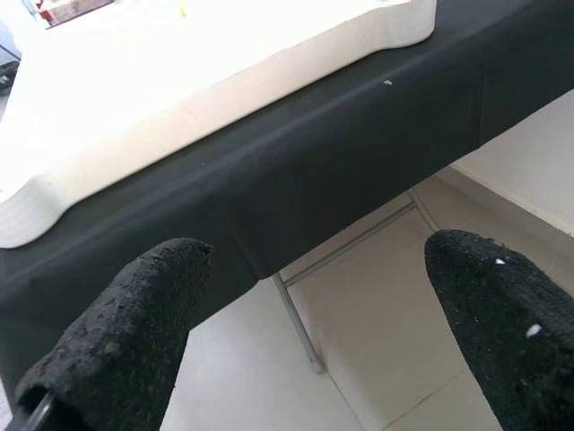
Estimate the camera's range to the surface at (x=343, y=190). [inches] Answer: approximately 11.0 in
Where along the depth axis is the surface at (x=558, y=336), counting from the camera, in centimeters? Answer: approximately 5.8 cm
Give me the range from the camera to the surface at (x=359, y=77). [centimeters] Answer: approximately 27.8 cm
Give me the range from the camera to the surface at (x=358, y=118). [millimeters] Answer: approximately 258 mm
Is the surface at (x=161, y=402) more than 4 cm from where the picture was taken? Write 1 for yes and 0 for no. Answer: 1
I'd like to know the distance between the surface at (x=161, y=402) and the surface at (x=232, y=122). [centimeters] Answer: approximately 24.4 cm
